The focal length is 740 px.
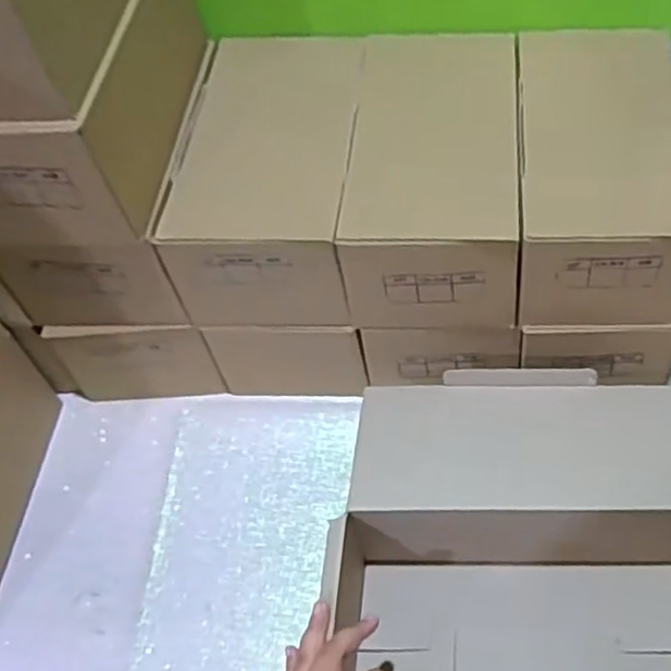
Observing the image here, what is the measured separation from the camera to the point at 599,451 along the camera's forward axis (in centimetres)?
56.9

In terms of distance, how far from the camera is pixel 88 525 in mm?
690

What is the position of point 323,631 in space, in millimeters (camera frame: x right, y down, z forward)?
(-8, 202, 480)

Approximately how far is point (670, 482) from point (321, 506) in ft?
1.01

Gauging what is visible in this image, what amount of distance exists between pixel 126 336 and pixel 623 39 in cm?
53.3

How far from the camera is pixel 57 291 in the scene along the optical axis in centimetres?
69.3

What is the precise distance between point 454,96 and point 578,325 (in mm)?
227

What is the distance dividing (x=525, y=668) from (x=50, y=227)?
1.612 feet

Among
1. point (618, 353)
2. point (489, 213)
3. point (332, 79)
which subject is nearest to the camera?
point (489, 213)

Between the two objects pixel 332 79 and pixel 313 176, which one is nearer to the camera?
pixel 313 176

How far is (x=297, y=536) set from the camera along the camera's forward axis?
645mm

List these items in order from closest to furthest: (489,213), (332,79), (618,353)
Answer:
(489,213)
(618,353)
(332,79)

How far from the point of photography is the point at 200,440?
731 mm

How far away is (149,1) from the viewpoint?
67.5 cm

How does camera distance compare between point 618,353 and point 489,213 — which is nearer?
point 489,213

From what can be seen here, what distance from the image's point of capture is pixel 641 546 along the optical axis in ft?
1.85

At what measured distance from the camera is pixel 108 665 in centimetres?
59.1

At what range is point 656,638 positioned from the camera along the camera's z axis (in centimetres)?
51.7

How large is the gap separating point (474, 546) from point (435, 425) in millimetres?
106

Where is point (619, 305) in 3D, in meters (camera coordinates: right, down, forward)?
(0.235, -0.023, 0.592)

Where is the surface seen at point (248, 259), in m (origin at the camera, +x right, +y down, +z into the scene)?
(-0.062, -0.052, 0.616)

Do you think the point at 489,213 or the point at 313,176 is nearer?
the point at 489,213

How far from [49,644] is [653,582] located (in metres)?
0.50
